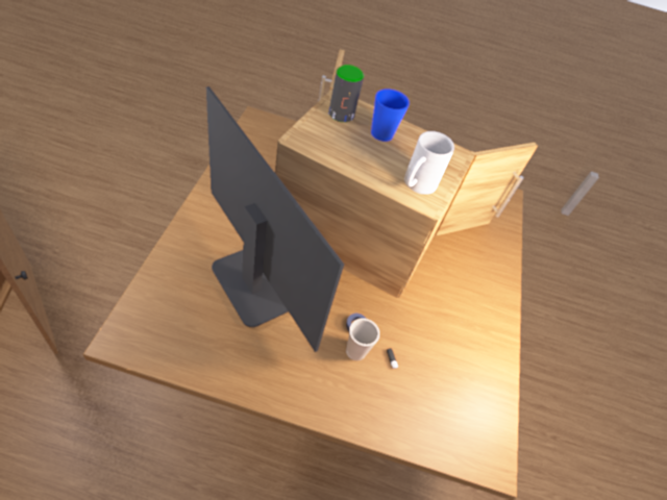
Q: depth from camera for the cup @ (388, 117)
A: Approx. 112.2 centimeters.
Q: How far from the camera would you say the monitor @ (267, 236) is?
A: Approx. 106.4 centimeters.
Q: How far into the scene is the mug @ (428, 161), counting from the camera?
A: Approx. 102.7 centimeters.
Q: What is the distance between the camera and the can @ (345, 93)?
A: Approx. 113.8 centimeters.
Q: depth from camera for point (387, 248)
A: Approx. 118.8 centimeters.
